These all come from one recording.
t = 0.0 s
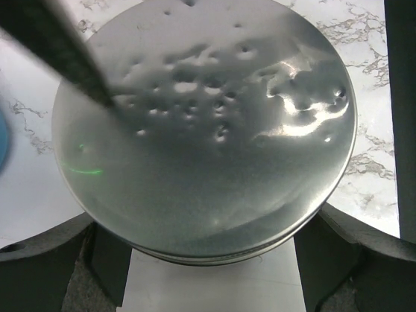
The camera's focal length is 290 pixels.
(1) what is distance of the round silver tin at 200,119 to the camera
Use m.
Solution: 0.076 metres
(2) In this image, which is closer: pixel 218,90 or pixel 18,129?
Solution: Pixel 218,90
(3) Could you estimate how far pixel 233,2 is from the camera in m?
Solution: 0.090 metres
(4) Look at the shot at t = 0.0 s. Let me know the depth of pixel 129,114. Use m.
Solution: 0.078 metres
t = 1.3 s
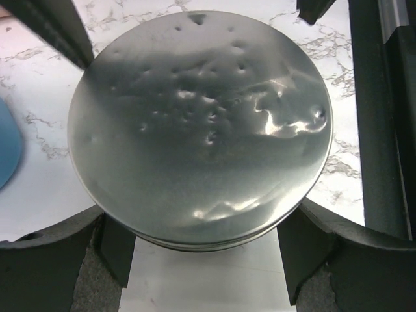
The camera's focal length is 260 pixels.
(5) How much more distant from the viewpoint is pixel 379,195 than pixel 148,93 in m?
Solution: 0.100 metres
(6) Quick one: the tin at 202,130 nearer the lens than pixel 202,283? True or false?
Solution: True
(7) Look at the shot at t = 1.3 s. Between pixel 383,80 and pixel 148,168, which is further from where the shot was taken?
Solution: Pixel 383,80
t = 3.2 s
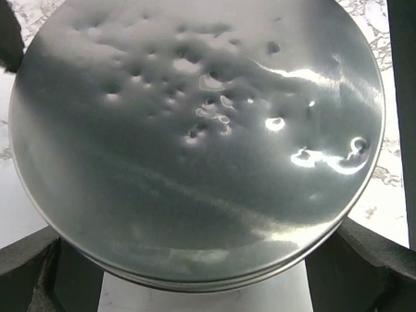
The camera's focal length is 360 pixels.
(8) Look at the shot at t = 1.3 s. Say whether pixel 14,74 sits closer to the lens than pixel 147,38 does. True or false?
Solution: False
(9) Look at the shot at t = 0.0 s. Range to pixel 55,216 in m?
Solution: 0.176 metres
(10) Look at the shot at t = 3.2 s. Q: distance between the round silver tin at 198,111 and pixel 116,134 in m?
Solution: 0.017 metres
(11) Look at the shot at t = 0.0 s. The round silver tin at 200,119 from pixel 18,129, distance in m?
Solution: 0.176 metres
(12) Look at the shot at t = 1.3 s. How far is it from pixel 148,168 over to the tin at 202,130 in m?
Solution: 0.019 metres
